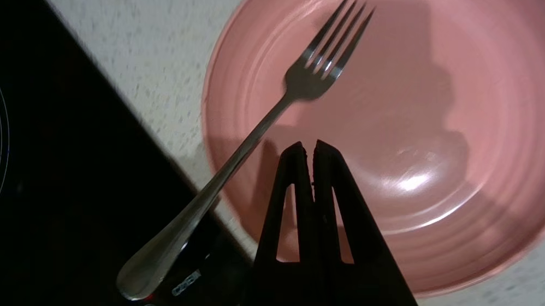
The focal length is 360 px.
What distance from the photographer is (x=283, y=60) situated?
0.21 meters

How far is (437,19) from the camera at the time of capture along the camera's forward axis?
0.657ft

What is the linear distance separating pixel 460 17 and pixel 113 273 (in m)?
0.25

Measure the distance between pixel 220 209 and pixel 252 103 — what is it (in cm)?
6.6

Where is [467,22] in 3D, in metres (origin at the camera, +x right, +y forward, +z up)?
(0.107, 0.196, 0.071)

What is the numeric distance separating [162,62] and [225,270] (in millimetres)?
137

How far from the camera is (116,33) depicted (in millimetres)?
236

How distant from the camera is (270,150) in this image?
0.679 feet

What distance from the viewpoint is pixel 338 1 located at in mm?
207

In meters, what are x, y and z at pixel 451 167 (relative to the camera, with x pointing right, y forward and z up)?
(0.098, 0.192, -0.008)

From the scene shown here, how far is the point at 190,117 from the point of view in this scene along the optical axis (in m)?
0.22

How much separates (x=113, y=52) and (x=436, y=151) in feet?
0.68

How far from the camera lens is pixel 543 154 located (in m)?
0.18

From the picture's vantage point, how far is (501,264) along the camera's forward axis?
0.16 metres

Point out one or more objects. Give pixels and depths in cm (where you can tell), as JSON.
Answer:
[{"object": "cooktop", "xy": [7, 162]}, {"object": "fork", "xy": [248, 145], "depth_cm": 20.4}, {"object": "pink plate", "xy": [444, 134], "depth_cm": 19.4}]
